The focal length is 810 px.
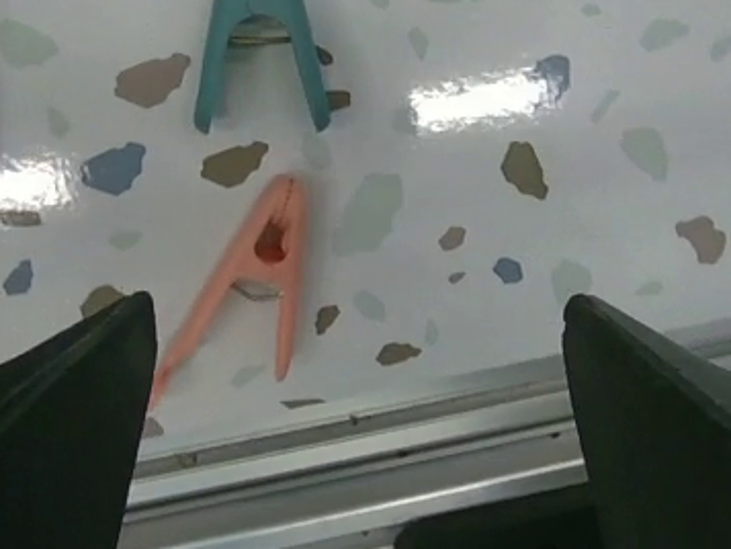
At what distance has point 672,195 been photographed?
0.240 meters

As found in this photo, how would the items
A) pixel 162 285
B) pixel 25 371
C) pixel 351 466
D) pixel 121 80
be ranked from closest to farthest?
pixel 25 371, pixel 121 80, pixel 162 285, pixel 351 466

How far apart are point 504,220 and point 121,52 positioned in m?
0.116

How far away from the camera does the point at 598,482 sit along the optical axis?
5.13 inches

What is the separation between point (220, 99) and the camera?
21.2cm

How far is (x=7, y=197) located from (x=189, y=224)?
0.160 ft

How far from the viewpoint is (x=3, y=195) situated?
0.705 feet

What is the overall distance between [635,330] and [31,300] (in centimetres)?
17.1

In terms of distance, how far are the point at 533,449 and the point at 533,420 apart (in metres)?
0.011

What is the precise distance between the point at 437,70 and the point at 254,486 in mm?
142

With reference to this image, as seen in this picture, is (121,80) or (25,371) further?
(121,80)

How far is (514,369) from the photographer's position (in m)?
0.257

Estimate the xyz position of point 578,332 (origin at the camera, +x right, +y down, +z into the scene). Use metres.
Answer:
(0.037, 0.010, 0.141)

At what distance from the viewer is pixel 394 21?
21.0 cm

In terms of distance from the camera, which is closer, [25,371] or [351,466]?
[25,371]

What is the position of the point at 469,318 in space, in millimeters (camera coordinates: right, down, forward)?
(32, 13, 247)

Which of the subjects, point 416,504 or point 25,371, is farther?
point 416,504

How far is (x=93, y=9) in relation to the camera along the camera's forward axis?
0.654 ft

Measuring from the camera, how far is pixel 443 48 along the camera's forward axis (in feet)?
0.703

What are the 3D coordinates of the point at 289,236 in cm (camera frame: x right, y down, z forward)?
(-2.0, -1.0, 21.7)

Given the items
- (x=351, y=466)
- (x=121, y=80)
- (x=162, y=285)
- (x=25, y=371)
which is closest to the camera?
(x=25, y=371)

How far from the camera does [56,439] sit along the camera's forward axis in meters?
0.103
